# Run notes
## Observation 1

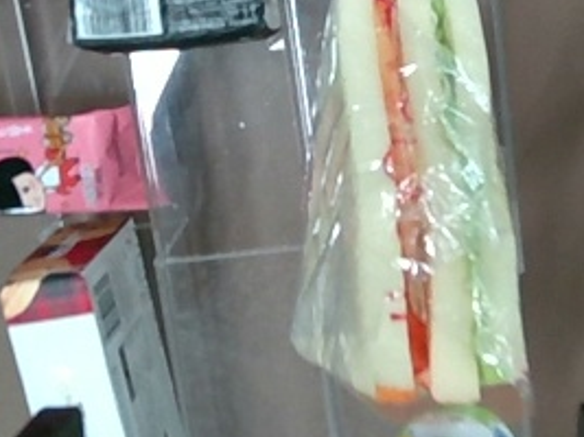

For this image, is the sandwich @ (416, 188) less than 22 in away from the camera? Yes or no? yes
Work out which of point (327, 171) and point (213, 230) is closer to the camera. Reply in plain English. Looking at point (327, 171) and point (213, 230), the camera sits closer to point (327, 171).
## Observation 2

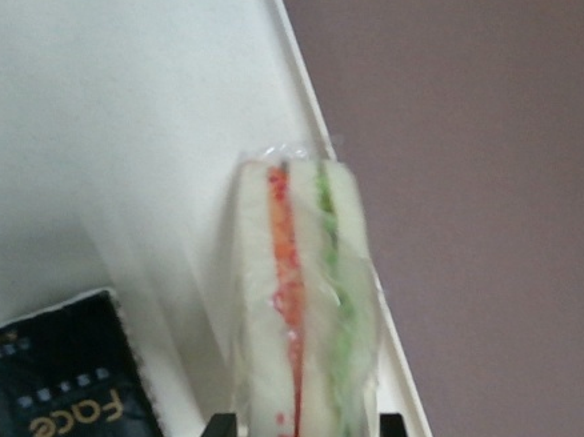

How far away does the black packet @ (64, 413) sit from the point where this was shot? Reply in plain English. The photo places the black packet @ (64, 413) at a depth of 8 in.
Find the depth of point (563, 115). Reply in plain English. The depth at point (563, 115) is 11 in.
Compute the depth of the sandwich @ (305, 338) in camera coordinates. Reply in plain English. The depth of the sandwich @ (305, 338) is 6 in.
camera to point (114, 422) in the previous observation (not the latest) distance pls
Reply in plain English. Point (114, 422) in the previous observation (not the latest) has a depth from the camera of 16 in.
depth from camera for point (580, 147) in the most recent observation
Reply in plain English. Looking through the camera, point (580, 147) in the most recent observation is about 11 in away.
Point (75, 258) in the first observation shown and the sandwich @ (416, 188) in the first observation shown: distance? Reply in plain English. Point (75, 258) in the first observation shown and the sandwich @ (416, 188) in the first observation shown sit about 8 in from each other.
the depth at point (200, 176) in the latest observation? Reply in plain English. The depth at point (200, 176) in the latest observation is 9 in.
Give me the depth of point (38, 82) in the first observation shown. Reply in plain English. The range from the camera to point (38, 82) in the first observation shown is 19 in.
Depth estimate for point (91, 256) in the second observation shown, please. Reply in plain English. From the lens, point (91, 256) in the second observation shown is about 9 in away.
